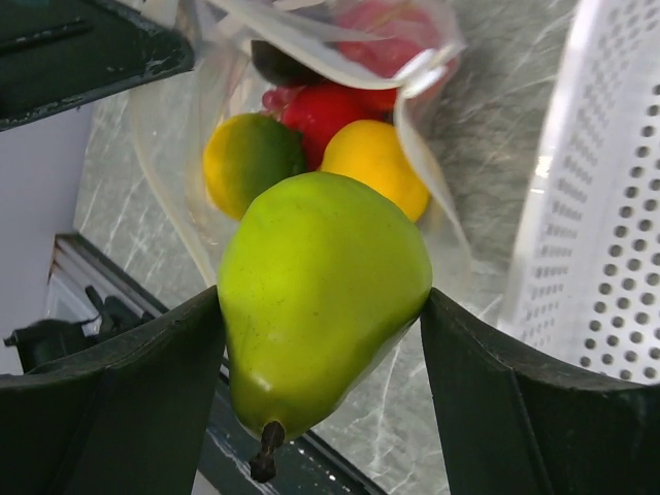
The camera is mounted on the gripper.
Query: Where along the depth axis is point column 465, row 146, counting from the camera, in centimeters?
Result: 29.8 cm.
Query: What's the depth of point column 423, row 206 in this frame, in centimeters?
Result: 26.5 cm.
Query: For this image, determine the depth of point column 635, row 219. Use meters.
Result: 0.237 m.
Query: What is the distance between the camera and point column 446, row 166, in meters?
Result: 0.306 m.
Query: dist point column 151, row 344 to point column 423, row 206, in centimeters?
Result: 20.6 cm.
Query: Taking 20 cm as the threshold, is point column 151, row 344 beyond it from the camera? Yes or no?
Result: No.
